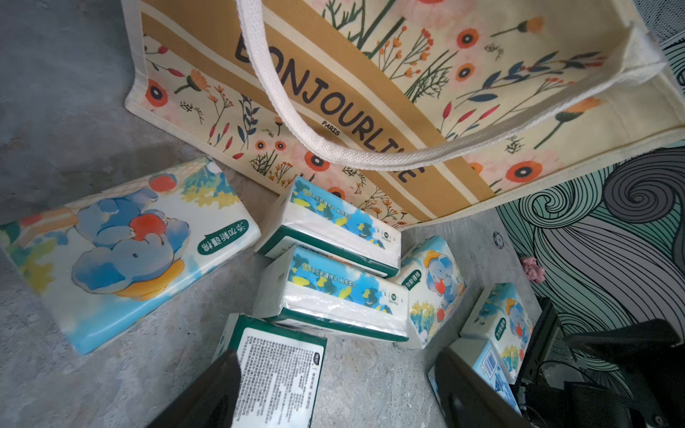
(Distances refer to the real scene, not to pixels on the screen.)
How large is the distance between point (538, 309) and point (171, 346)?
0.773m

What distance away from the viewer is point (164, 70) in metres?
0.224

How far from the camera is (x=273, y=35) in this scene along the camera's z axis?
0.184m

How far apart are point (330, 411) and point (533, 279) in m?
0.665

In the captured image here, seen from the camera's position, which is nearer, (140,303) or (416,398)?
(140,303)

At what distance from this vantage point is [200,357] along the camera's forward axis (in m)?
0.223

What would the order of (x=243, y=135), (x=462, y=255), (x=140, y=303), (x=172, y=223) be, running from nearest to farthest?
1. (x=140, y=303)
2. (x=172, y=223)
3. (x=243, y=135)
4. (x=462, y=255)

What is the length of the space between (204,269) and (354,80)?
195 mm

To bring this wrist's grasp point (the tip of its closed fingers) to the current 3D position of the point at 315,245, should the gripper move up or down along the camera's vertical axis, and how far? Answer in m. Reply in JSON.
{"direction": "up", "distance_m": 0.026}

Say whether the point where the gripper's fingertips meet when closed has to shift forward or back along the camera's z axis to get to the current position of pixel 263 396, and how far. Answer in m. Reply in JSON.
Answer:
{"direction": "forward", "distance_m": 0.094}

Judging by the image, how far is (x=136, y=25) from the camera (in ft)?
0.630

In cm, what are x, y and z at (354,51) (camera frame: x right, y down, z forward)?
(1.3, -12.2, 18.8)

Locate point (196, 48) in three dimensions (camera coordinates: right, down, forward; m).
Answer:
(-0.118, -0.132, 0.199)

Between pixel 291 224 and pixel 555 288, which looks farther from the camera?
pixel 555 288

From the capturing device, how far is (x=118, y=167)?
0.748ft

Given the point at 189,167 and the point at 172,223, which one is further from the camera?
the point at 189,167

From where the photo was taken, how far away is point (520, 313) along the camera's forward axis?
434mm

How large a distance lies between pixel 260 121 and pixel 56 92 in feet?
0.587

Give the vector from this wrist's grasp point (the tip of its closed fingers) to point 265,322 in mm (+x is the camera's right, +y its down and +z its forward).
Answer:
(-63, 34, 114)

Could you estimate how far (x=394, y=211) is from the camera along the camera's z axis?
0.330m

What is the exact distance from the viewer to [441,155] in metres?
0.181

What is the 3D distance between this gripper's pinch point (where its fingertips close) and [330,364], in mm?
222

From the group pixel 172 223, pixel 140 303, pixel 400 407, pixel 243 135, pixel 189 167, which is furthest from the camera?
pixel 400 407

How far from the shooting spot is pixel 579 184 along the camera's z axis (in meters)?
0.561

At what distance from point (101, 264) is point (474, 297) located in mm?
544

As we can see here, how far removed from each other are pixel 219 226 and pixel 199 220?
1.6 cm

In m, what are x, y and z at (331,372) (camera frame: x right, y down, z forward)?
(-0.008, 0.171, 0.283)
